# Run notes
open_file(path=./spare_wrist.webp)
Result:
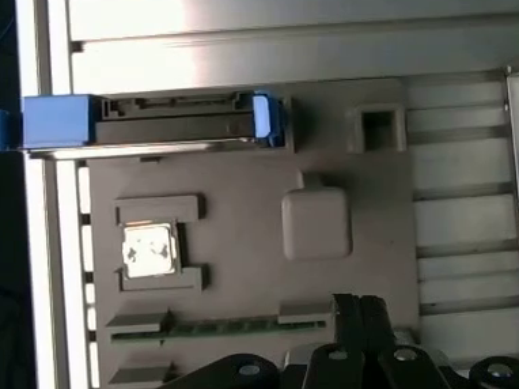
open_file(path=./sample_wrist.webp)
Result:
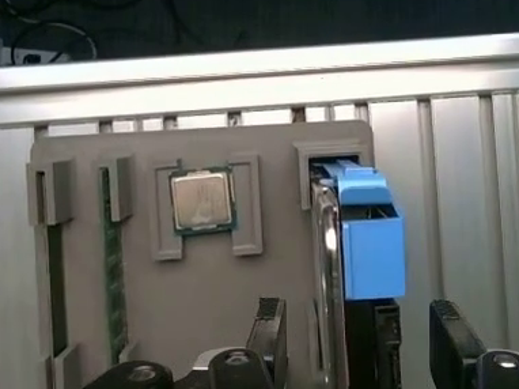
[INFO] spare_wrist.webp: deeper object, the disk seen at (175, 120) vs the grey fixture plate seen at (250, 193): The grey fixture plate.
